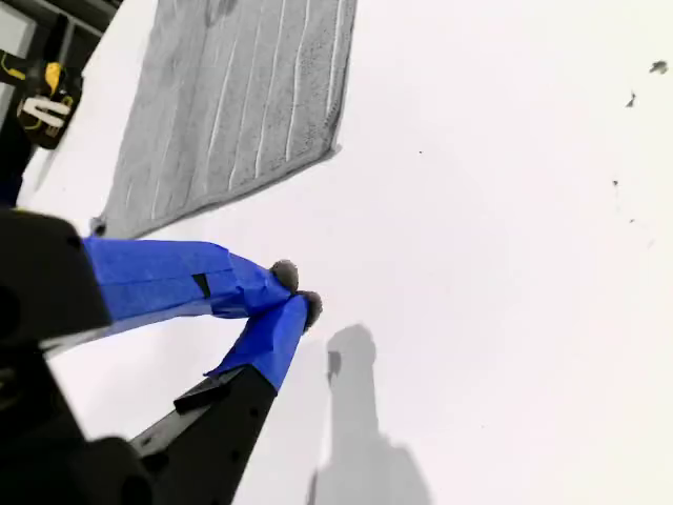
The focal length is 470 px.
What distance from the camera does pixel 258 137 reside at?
0.222 m

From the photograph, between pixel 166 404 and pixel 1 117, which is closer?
pixel 166 404

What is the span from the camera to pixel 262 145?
218 millimetres

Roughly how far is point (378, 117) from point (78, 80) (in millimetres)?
526

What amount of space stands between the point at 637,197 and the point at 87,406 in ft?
1.015

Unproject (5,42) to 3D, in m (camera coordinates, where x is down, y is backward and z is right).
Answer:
(-0.444, -0.996, -0.706)

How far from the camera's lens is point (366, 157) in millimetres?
165

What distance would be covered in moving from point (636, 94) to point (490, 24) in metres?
0.052

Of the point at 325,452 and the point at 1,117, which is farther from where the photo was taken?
the point at 1,117

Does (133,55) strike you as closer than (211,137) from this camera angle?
No

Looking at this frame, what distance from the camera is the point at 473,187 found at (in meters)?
0.130

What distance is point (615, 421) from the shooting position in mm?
93

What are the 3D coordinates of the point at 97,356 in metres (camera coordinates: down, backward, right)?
(0.065, -0.302, -0.153)

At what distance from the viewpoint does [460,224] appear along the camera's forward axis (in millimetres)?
130

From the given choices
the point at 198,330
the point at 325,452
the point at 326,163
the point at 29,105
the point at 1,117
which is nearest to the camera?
the point at 325,452

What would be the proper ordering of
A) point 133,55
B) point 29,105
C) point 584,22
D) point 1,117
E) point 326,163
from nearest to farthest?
point 584,22 < point 326,163 < point 133,55 < point 29,105 < point 1,117

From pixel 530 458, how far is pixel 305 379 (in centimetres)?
7.7

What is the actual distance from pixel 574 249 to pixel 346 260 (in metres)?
0.072

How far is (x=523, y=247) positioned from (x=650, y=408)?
0.043 metres

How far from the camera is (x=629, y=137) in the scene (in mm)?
105

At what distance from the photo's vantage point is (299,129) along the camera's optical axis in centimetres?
19.8

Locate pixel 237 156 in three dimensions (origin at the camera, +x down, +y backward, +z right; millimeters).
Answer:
(-47, -232, -50)

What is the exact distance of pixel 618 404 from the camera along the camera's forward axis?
0.306 ft
